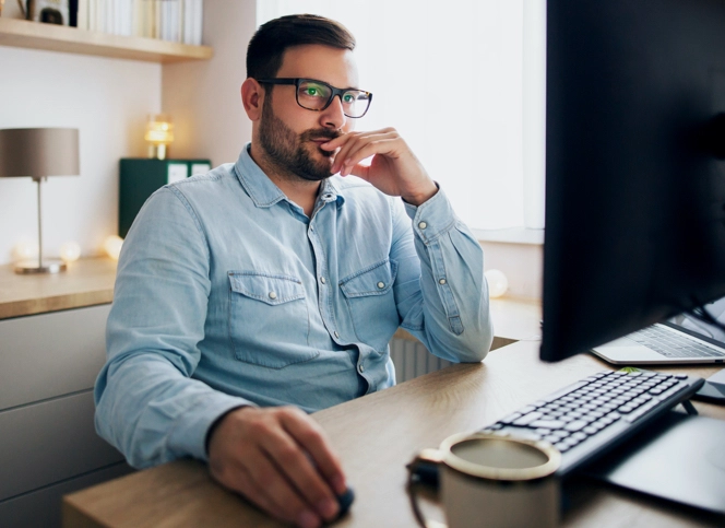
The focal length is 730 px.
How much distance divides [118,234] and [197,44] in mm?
834

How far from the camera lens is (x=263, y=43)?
1.48 meters

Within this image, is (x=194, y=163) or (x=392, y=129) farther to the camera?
(x=194, y=163)

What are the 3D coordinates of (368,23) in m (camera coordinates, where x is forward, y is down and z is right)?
(2.46, -0.81, 0.02)

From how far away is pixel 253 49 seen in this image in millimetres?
1516

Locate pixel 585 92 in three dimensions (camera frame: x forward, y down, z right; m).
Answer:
(0.61, -0.14, 0.19)

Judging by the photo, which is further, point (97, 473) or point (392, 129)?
point (97, 473)

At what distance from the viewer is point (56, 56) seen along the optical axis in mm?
2662

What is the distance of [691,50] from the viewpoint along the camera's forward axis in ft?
2.52

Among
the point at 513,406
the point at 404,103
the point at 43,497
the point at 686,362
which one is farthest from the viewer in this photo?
the point at 404,103

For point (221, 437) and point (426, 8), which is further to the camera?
point (426, 8)

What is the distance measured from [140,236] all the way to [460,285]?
1.82 ft

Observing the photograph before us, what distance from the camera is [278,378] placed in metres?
1.25

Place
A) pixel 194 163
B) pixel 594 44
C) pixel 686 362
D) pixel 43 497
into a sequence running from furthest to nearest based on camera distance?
1. pixel 194 163
2. pixel 43 497
3. pixel 686 362
4. pixel 594 44

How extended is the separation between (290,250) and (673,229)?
726 millimetres

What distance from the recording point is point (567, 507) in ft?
2.17

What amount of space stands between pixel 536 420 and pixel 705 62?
1.42 ft

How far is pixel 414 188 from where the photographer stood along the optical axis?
129cm

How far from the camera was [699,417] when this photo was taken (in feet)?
2.91

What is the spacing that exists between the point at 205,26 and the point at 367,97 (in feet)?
5.73

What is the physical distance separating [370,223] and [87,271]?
1346mm

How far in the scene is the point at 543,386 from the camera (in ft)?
3.52

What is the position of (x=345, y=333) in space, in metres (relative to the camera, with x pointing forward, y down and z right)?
(1.35, 0.13, -0.03)
